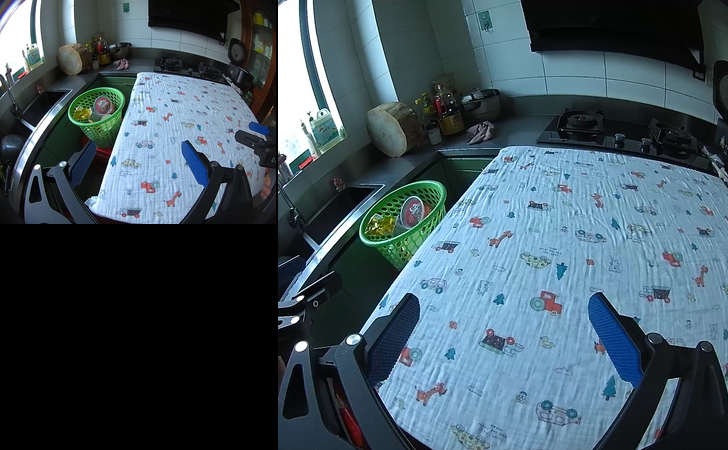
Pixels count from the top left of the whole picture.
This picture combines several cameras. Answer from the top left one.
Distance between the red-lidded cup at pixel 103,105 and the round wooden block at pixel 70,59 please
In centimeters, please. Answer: 62.0 centimeters.
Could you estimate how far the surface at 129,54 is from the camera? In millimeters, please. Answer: 1126 millimeters.
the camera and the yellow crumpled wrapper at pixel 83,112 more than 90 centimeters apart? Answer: No.
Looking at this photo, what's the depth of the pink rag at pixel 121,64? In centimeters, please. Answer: 84.0 centimeters.
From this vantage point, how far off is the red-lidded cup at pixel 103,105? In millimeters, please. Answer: 484 millimeters.
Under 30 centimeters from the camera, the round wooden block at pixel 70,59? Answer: No.
